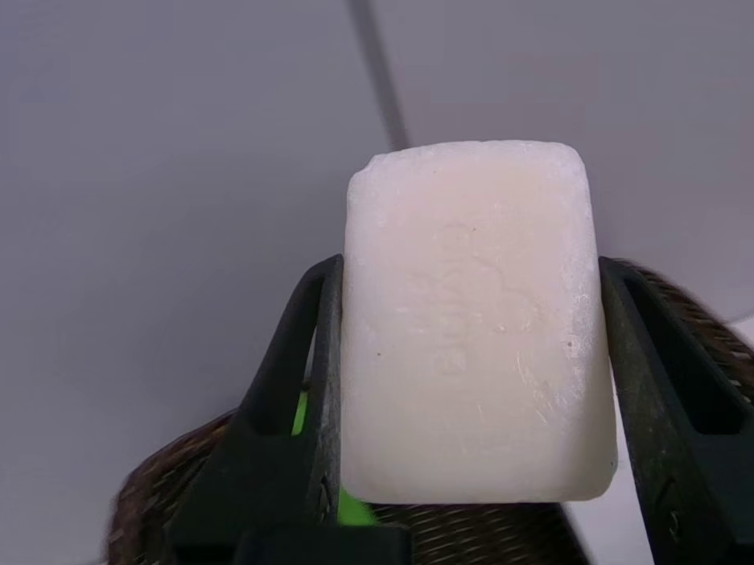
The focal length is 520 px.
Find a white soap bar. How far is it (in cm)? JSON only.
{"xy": [479, 425], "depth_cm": 10.0}
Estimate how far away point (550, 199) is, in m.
0.109
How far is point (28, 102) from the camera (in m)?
0.175
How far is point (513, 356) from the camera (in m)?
0.102
